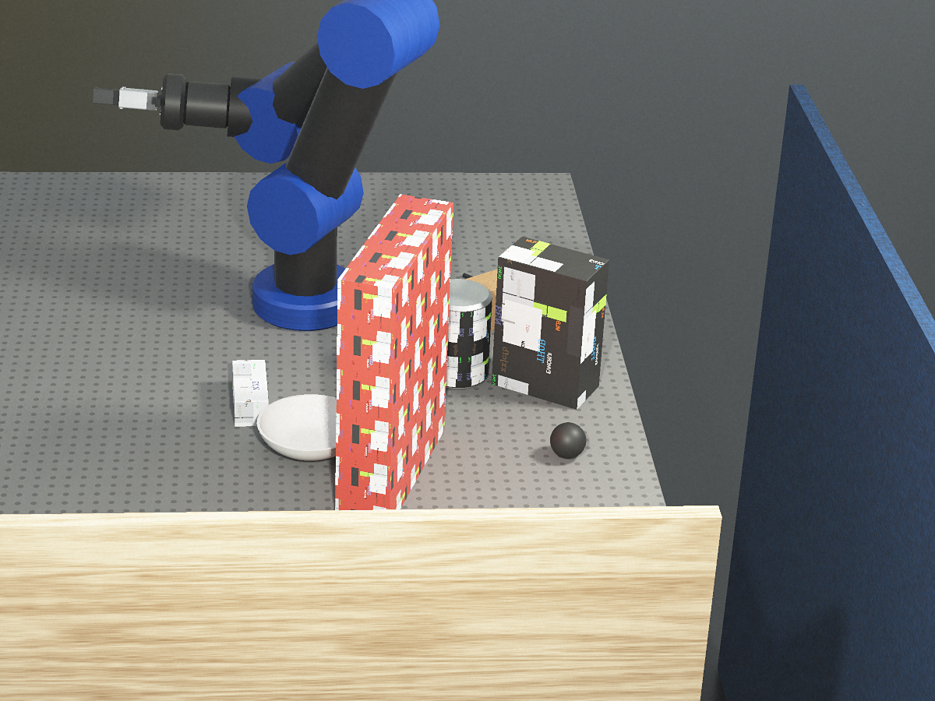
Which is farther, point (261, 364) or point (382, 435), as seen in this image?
point (261, 364)

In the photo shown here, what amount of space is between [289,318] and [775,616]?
92.8 centimetres

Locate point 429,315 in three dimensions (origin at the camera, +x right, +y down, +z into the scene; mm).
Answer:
(-39, -37, 2235)

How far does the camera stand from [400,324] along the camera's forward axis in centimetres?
212.6

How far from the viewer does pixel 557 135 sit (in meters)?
5.298

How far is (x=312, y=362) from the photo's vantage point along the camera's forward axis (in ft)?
8.249

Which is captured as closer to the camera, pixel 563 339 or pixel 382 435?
pixel 382 435

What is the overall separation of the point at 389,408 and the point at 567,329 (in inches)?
12.84

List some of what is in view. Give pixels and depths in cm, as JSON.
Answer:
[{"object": "ball", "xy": [568, 440], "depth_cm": 233.0}, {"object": "bowl", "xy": [301, 427], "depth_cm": 238.0}]

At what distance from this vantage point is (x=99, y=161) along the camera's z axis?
5.058m

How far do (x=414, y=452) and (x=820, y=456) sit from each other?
75.2 cm

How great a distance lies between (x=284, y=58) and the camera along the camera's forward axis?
566.0 cm

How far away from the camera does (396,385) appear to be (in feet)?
7.049

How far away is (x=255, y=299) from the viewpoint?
259.7 cm

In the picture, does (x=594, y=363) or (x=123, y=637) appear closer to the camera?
(x=123, y=637)

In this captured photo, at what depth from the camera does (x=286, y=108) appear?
101.72 inches

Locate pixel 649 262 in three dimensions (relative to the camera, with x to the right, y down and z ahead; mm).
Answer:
(401, -195, 4722)

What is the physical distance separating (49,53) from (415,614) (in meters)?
3.839
